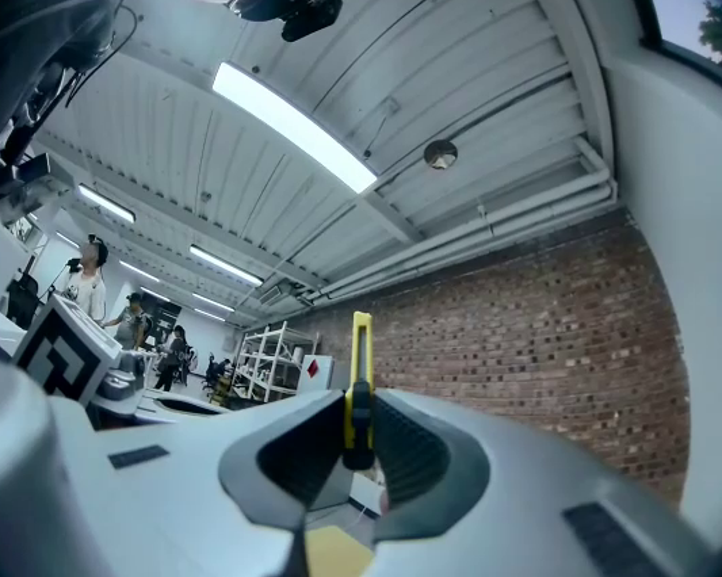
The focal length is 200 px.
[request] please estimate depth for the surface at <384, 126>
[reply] Close to 46.6 inches.
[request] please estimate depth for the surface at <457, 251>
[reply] Close to 66.5 inches.
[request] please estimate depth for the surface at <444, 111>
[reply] Close to 40.0 inches.
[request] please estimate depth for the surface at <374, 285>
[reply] Close to 97.0 inches.
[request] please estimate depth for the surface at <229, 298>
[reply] Close to 174.2 inches.
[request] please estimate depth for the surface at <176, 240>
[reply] Close to 112.0 inches.
